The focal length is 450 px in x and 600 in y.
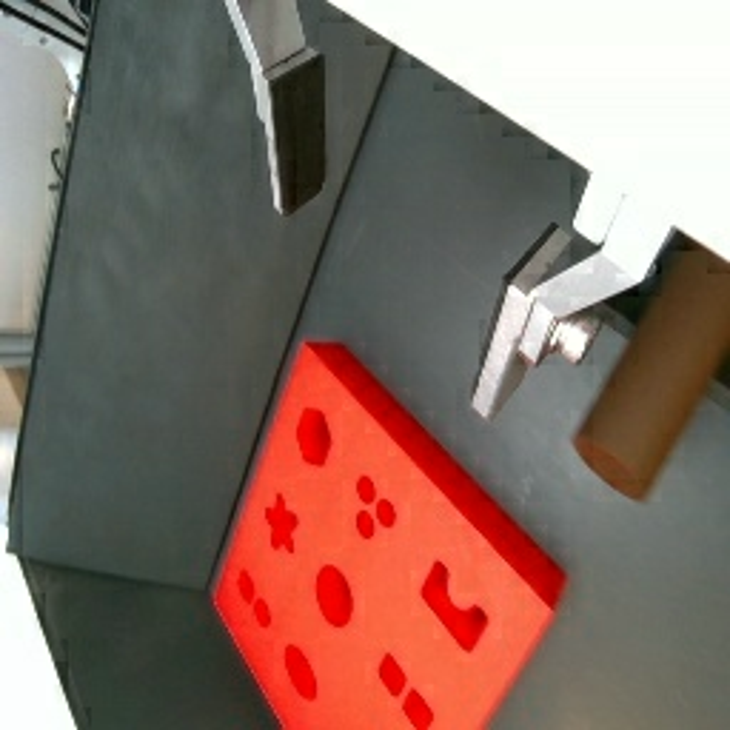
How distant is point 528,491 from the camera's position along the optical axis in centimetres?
31.5

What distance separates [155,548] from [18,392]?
1.807 ft

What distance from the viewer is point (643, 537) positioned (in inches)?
10.86

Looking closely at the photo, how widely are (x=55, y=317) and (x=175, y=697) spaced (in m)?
0.299

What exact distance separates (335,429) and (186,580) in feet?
0.943

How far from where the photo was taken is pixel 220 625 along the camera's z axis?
504 millimetres

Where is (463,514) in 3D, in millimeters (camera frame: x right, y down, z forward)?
(70, 72, 291)

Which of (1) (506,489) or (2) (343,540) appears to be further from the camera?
(2) (343,540)

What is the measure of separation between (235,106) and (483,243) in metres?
0.213

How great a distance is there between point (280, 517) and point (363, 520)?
0.095 meters

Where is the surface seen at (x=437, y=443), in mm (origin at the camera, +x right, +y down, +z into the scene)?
(64, 45, 352)

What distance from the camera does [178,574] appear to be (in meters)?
0.511

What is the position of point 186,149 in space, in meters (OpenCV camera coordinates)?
(-0.139, -0.134, 0.363)

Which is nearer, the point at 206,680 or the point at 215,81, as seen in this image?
the point at 215,81

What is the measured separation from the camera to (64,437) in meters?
0.432

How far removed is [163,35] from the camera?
0.335m

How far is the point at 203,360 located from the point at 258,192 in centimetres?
13.2

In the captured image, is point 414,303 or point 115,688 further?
point 115,688

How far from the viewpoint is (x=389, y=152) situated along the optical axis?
37.4 cm

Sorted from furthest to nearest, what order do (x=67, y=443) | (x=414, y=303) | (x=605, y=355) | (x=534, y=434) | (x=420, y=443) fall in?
(x=67, y=443) > (x=414, y=303) > (x=420, y=443) > (x=534, y=434) > (x=605, y=355)

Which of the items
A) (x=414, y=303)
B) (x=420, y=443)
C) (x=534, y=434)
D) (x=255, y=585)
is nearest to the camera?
(x=534, y=434)

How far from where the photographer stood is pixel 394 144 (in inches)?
14.59

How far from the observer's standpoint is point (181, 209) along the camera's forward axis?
0.378 metres
